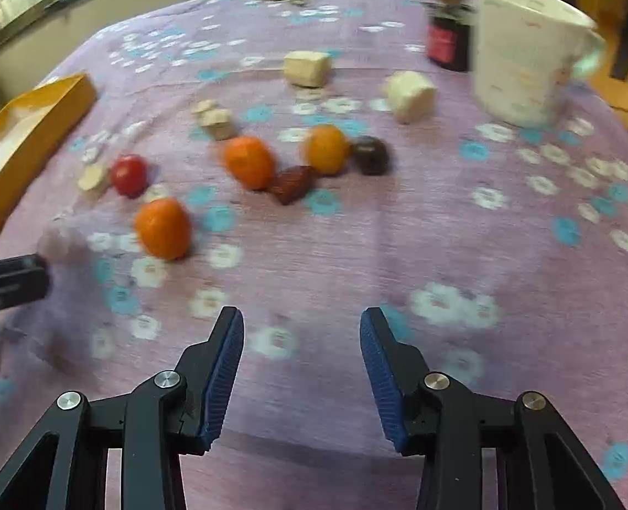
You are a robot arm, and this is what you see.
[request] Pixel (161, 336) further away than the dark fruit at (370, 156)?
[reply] No.
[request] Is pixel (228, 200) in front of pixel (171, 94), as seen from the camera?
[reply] Yes.
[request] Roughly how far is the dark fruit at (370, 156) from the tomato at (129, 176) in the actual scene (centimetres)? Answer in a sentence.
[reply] I'd say 17.0 centimetres.
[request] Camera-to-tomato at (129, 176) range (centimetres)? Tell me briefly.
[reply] About 21.5 centimetres from the camera.
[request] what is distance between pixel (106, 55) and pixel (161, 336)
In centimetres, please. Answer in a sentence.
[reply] That's roughly 56.1 centimetres.
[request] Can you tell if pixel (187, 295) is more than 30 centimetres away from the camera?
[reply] No.
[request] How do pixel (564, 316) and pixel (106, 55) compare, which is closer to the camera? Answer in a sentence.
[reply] The nearer one is pixel (564, 316).
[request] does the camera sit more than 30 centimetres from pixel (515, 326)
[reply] No.
